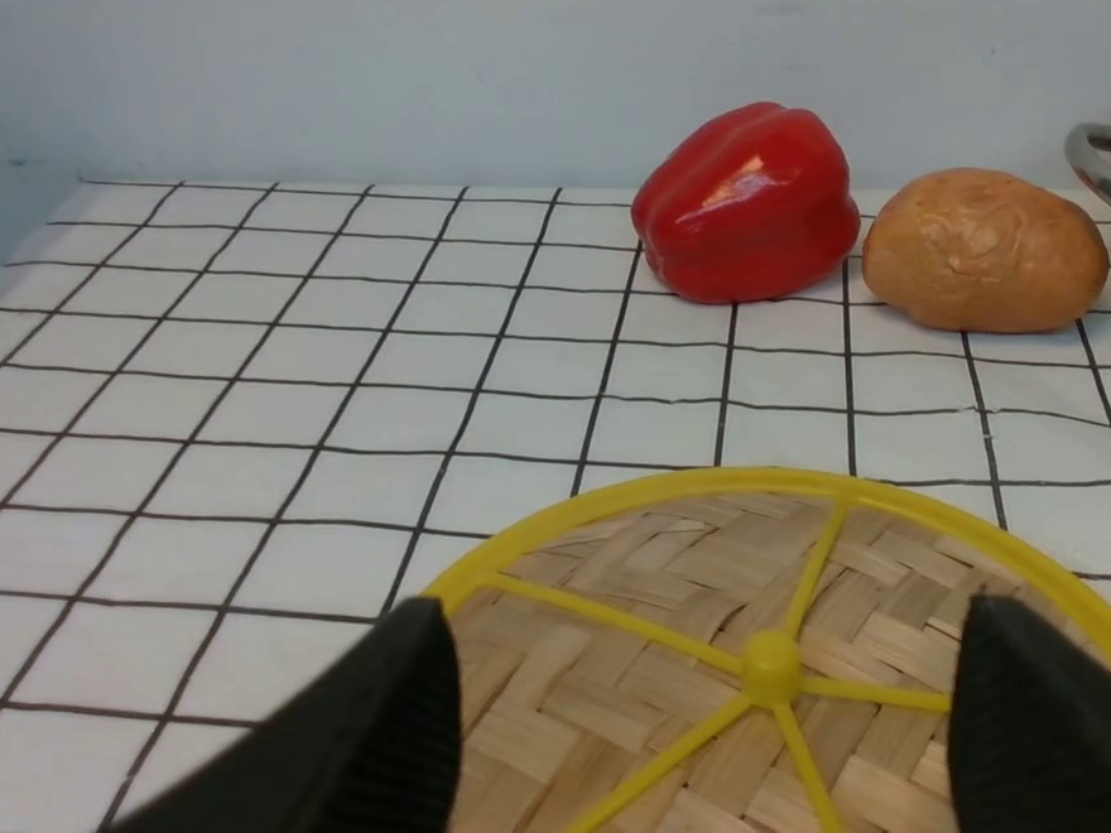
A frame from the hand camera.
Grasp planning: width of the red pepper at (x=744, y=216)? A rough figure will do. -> About 89 mm
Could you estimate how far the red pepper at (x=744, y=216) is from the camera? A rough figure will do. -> About 455 mm
